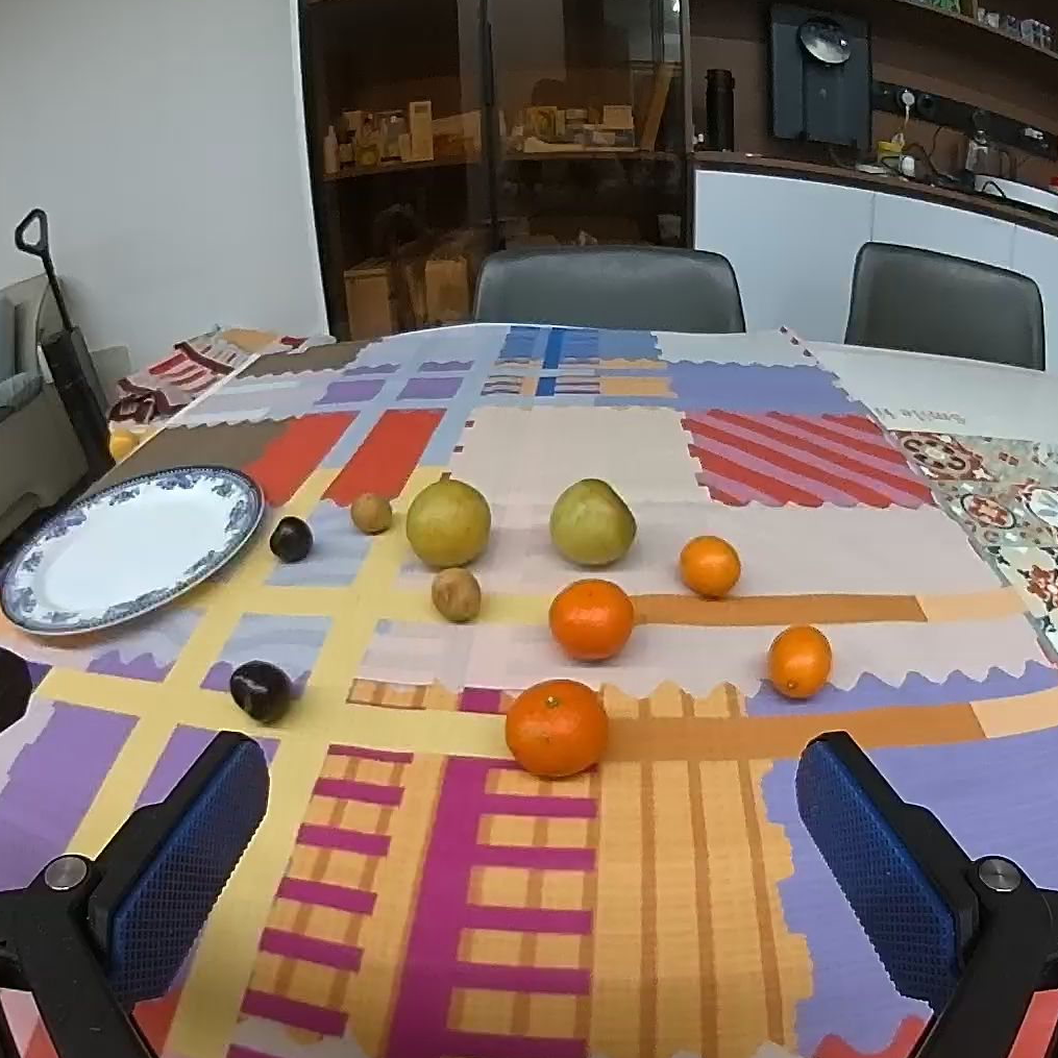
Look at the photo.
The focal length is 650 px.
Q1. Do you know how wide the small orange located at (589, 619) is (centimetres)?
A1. 3.9 cm

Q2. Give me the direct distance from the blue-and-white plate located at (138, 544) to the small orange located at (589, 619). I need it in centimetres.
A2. 34.0 cm

